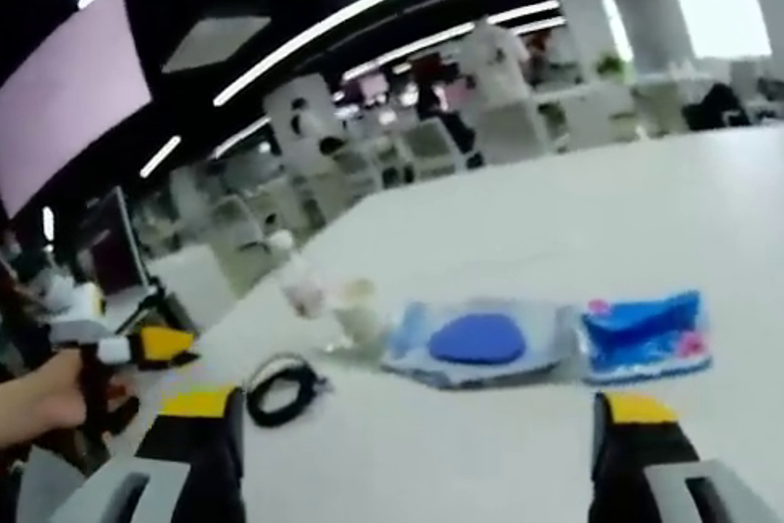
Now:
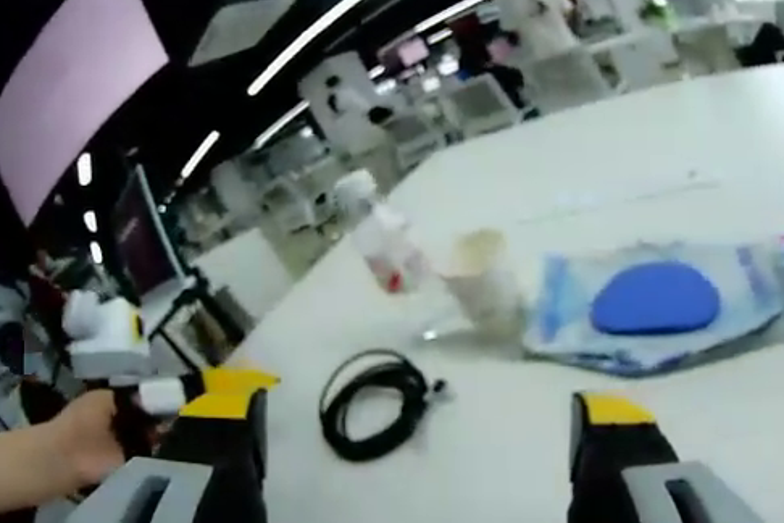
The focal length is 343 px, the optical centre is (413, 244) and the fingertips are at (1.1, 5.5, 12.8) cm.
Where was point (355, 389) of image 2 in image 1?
[272, 381]
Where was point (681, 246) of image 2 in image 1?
[514, 303]
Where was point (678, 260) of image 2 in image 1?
[505, 314]
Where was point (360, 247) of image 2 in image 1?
[281, 282]
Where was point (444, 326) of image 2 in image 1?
[336, 343]
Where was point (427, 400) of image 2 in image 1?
[315, 390]
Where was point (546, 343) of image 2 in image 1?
[395, 360]
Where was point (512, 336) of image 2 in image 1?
[377, 353]
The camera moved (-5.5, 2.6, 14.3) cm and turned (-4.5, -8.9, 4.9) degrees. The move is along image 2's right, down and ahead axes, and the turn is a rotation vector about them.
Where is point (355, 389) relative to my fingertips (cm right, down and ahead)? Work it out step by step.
Same point in image 1: (272, 381)
Lens distortion: too large to triangulate
Estimated depth ≈ 30.6 cm
Right of the camera ≈ -5.6 cm
Down from the camera ≈ 14.0 cm
Offset = (right, down, depth) − fingertips = (-5.6, 14.0, 30.6) − (1.1, 5.5, 12.8) = (-6.7, 8.5, 17.8) cm
If I closed now, would that point be between the fingertips? no
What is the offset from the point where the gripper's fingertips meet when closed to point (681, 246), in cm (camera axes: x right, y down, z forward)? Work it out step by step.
Same point in image 1: (514, 303)
Lens distortion: too large to triangulate
Estimated depth ≈ 23.6 cm
Right of the camera ≈ 23.7 cm
Down from the camera ≈ 0.2 cm
Offset = (right, down, depth) − fingertips = (23.7, 0.2, 23.6) − (1.1, 5.5, 12.8) = (22.6, -5.3, 10.8) cm
If I closed now, would that point be between the fingertips? no
